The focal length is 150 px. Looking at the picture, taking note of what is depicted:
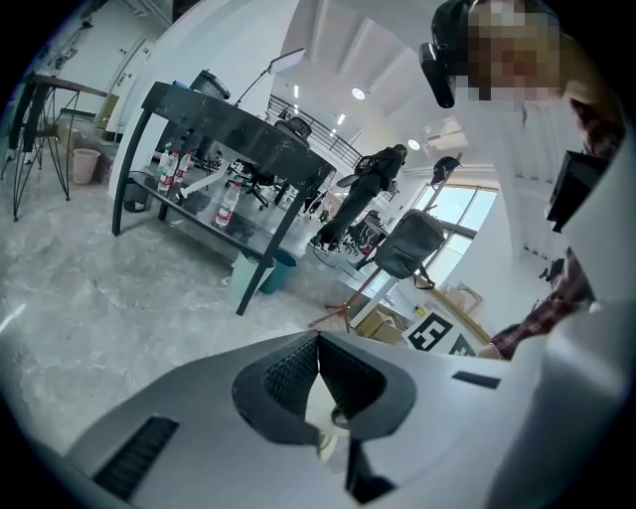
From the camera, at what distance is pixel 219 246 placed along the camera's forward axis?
1.067 metres

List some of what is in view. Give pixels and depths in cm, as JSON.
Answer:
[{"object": "black table", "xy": [230, 130], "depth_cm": 40.4}]

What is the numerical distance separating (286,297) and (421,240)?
103.4 cm

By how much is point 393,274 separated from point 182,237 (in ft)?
5.118

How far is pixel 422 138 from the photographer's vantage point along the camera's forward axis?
408.2cm

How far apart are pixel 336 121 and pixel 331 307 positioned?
22.444ft

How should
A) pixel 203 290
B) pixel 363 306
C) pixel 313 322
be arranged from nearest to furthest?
pixel 203 290 < pixel 313 322 < pixel 363 306

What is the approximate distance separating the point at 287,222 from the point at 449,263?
5026 millimetres

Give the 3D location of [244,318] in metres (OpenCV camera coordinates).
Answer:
(-0.402, 0.344, 0.764)

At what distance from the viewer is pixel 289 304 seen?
1116 mm

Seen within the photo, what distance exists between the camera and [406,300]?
11.529 feet

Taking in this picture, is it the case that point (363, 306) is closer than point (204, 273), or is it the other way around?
point (204, 273)

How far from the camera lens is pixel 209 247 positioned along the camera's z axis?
3.442 ft

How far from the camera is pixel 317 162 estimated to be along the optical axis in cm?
49.4

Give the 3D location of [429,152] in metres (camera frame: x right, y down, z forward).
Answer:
(4.464, -4.153, 4.340)

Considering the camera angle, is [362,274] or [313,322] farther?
[362,274]

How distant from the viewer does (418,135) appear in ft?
13.394

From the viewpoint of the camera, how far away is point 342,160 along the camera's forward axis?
5.465 metres
